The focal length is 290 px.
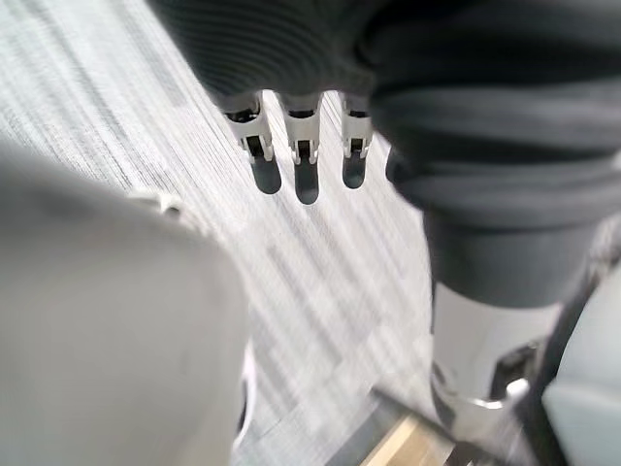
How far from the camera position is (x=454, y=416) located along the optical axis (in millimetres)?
97

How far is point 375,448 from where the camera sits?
2.017 feet

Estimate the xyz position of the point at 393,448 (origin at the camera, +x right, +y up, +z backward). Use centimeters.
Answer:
(14.8, -40.9, -57.9)

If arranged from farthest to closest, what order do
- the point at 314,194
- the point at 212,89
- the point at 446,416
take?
the point at 314,194 > the point at 446,416 > the point at 212,89

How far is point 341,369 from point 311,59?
677 millimetres

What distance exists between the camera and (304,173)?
0.170 meters

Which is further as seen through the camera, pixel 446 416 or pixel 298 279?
pixel 298 279

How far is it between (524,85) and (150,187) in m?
0.587

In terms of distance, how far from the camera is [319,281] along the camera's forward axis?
2.170 feet

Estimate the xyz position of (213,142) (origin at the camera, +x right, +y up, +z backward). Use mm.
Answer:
(-209, 198, -583)

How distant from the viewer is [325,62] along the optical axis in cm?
6.3

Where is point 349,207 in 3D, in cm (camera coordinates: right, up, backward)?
(7.8, 8.5, -72.5)

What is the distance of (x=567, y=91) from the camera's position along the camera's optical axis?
4.2 centimetres

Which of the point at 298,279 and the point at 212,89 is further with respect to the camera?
the point at 298,279

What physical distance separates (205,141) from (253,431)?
1.846ft

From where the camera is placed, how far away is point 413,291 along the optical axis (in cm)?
78.0

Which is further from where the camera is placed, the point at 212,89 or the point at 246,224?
the point at 246,224

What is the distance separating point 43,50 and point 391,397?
0.957 m

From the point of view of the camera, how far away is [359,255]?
71.9 centimetres

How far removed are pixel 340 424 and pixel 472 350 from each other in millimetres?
667

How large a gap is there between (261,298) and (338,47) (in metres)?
0.569

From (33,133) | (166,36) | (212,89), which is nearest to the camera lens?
(212,89)

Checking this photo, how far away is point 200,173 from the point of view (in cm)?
56.4
